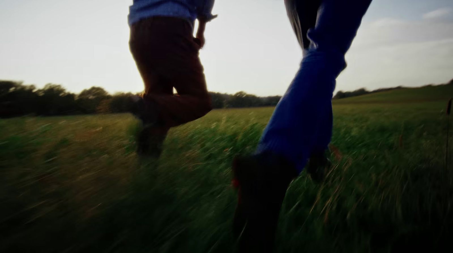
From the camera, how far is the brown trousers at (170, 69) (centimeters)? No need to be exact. Estimated at 201 centimeters.
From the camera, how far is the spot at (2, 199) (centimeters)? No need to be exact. Estimated at 116 centimeters.
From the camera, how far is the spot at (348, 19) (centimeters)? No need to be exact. Estimated at 145 centimeters.
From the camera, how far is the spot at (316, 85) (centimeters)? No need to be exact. Estimated at 139 centimeters.
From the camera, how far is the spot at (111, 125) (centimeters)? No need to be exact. Estimated at 190 centimeters.
